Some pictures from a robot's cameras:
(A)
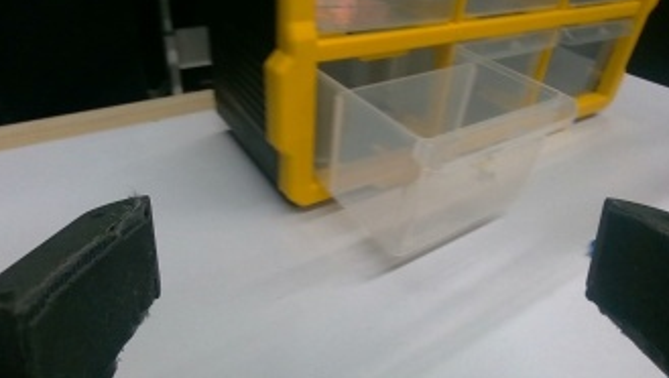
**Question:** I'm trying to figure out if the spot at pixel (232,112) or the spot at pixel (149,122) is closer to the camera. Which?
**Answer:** I'd say the spot at pixel (232,112).

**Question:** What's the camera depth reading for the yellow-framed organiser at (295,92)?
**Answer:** It's roughly 255 mm from the lens.

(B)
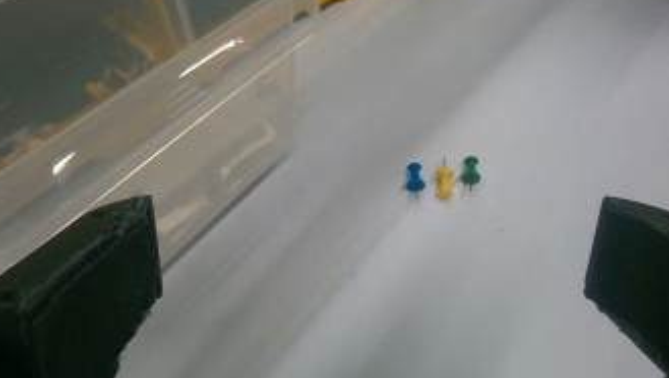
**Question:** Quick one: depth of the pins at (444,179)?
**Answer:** Its depth is about 220 mm.

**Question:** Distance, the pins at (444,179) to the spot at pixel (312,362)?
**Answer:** Approximately 107 mm.

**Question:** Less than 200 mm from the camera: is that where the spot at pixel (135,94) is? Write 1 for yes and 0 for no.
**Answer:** 1

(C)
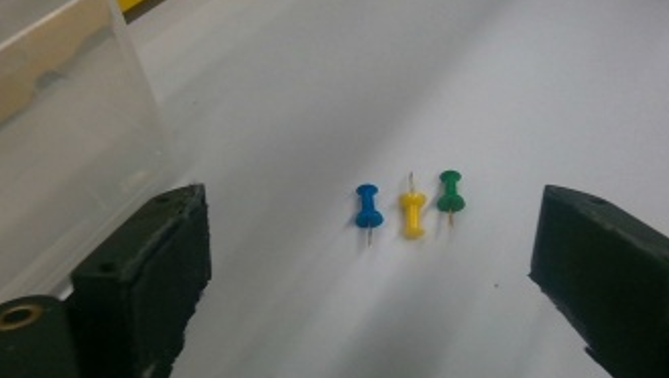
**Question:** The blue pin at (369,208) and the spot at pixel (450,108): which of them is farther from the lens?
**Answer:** The spot at pixel (450,108) is more distant.

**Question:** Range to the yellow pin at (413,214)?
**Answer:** 148 mm from the camera.

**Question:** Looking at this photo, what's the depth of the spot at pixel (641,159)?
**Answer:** Maybe 167 mm.

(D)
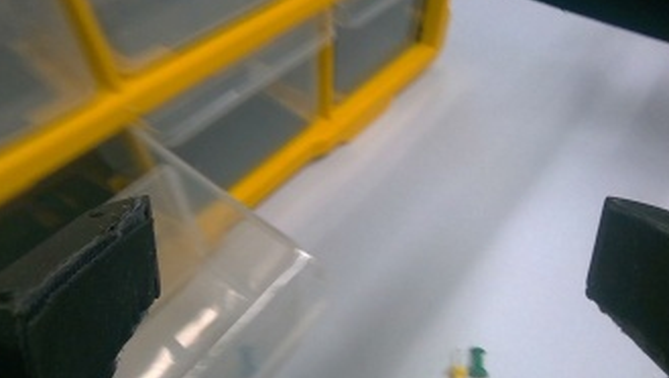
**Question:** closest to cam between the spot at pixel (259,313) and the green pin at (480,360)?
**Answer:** Looks like the spot at pixel (259,313).

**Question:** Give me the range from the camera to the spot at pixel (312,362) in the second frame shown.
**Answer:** Approximately 174 mm.

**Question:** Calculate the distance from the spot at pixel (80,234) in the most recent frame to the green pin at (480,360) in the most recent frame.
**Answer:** Somewhere around 204 mm.

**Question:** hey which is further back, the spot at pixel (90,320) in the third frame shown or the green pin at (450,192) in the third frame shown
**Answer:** The green pin at (450,192) in the third frame shown, it's more distant.

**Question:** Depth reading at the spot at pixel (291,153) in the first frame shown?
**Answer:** The spot at pixel (291,153) in the first frame shown sits about 279 mm away.

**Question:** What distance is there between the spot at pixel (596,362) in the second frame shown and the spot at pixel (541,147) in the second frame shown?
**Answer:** roughly 111 mm

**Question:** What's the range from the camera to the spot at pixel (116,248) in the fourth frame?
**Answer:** About 72 mm.

